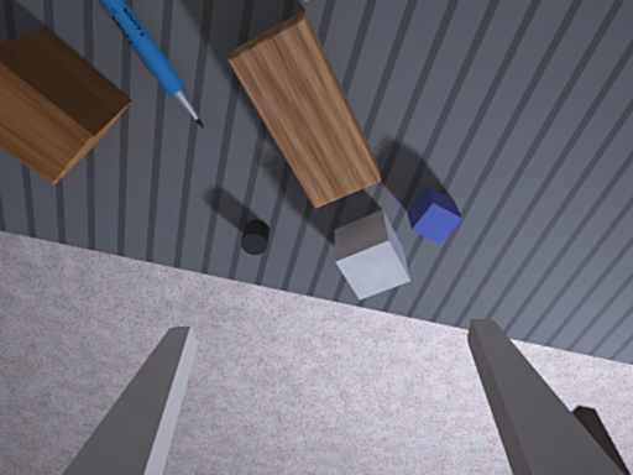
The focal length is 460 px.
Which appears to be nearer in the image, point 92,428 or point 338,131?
point 338,131

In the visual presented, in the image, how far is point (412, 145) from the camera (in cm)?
33.4

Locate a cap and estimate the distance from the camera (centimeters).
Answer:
[255,236], 35.8 centimeters

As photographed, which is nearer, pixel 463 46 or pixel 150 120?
pixel 463 46

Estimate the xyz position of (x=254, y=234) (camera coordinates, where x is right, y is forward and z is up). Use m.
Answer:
(-0.048, 0.357, 0.002)

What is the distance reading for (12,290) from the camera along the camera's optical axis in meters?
1.514

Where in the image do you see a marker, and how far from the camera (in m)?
[150,53], 0.289 m

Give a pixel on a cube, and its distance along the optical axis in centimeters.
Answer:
[370, 255], 33.8 centimeters

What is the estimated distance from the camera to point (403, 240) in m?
0.383

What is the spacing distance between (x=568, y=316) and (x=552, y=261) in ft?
0.236

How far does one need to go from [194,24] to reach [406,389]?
67.01 inches

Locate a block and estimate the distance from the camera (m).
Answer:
(305, 109), 0.291 m

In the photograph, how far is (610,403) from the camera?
180.5cm

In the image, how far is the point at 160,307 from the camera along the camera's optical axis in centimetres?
154.8

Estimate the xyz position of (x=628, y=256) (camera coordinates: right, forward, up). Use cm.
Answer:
(26.4, 38.8, -1.6)

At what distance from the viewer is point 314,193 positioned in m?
0.326

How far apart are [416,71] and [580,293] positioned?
25.9cm

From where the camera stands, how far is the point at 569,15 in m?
0.283

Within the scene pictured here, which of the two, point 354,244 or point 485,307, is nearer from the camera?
point 354,244

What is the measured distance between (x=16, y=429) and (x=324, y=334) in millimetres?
1452

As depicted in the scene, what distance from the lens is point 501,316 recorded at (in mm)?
430
